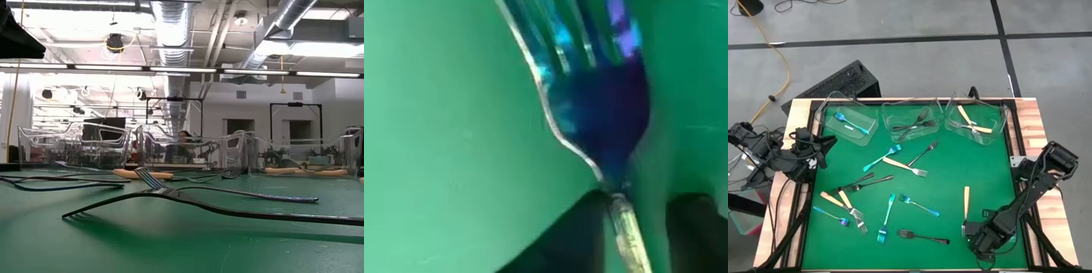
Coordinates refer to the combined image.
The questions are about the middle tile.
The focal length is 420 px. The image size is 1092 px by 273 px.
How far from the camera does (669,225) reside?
9.4 centimetres

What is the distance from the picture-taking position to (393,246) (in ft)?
0.38

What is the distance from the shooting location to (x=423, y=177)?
0.336 ft

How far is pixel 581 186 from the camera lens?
91 millimetres

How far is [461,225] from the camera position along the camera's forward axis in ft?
0.35

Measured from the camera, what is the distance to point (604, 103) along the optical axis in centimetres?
8.1

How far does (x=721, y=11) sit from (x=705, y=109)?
0.02 meters

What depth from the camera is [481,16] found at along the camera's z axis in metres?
0.08

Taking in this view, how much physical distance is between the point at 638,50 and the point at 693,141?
0.071ft

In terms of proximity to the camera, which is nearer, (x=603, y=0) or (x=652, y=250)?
(x=603, y=0)

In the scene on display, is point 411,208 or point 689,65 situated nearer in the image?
point 689,65

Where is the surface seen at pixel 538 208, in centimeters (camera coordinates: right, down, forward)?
(-0.1, 1.7, 10.0)

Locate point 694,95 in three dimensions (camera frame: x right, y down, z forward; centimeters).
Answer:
(2.9, -0.8, 7.9)

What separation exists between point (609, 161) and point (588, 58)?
22 mm

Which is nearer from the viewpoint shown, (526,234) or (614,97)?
(614,97)

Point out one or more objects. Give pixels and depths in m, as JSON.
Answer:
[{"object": "blue fork", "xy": [606, 109], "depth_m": 0.081}]

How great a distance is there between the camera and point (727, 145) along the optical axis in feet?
0.27
